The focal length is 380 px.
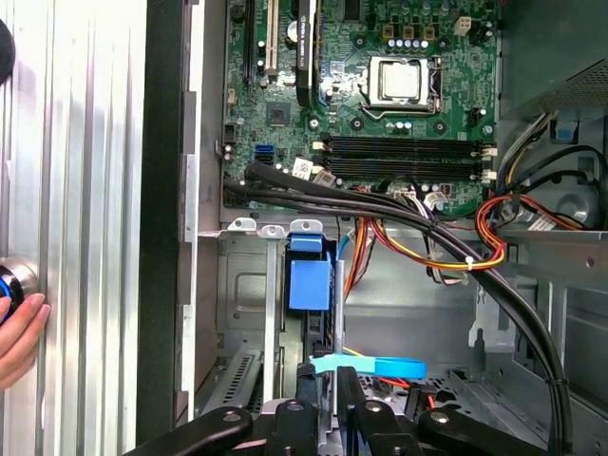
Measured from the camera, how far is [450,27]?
33.8cm

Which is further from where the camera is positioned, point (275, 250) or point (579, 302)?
point (579, 302)

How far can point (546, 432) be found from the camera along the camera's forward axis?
0.836 ft

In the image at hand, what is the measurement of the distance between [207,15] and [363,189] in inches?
7.11

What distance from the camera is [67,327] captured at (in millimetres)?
360

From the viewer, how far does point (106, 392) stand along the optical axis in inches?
14.22

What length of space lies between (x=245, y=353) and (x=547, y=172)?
328mm

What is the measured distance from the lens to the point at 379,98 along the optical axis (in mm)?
336

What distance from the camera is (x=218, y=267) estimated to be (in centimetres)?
35.2

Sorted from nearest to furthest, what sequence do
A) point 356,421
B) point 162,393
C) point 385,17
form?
point 356,421 → point 162,393 → point 385,17

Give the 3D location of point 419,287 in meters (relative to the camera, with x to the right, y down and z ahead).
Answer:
(0.109, 0.052, 0.357)

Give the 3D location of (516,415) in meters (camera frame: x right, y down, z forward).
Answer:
(0.160, 0.138, 0.280)

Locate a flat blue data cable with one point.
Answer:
(370, 365)

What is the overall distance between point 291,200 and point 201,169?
7.3 centimetres

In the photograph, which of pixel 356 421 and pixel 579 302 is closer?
pixel 356 421

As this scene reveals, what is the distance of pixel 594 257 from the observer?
21.8cm

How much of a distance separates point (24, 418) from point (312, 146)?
0.380 m

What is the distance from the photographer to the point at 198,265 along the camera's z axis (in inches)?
11.35
